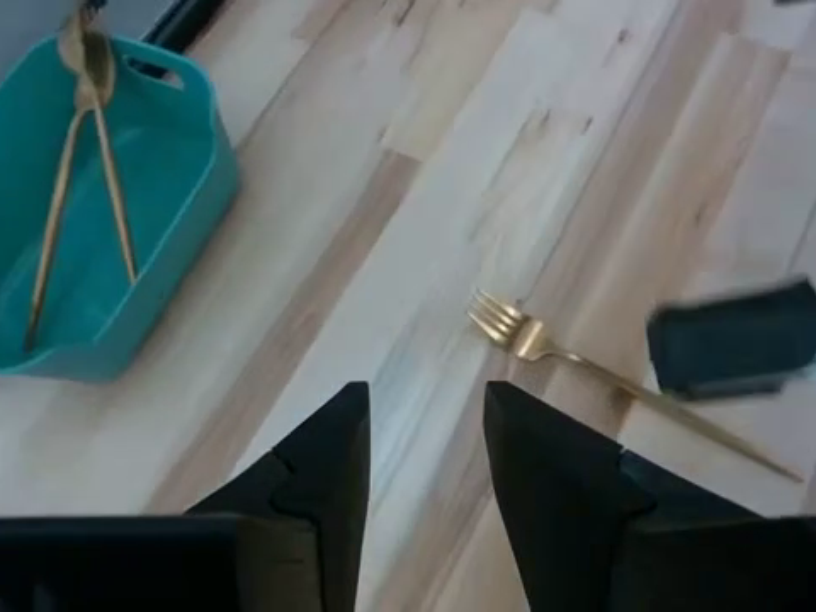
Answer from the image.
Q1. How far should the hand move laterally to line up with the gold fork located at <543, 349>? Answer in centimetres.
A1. I'd say 8.3cm to the right.

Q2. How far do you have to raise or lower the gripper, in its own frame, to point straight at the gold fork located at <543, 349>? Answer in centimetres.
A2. Go 7.2cm down.

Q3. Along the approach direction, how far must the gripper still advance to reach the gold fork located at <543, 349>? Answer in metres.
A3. Around 0.191m forward.

